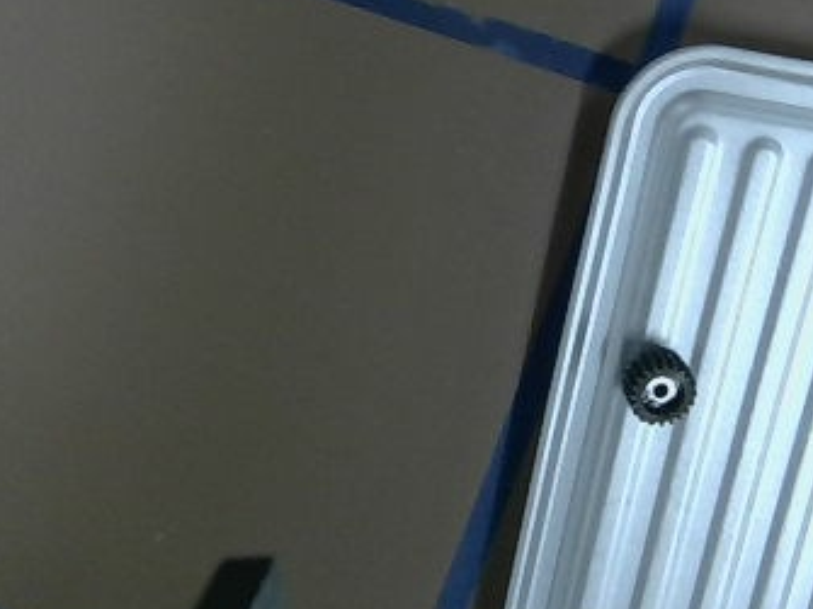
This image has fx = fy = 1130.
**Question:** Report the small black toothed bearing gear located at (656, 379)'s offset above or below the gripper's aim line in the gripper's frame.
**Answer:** 2.5 centimetres down

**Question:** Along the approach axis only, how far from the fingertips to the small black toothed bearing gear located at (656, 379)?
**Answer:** 18.1 centimetres

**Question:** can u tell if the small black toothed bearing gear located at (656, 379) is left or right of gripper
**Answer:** right

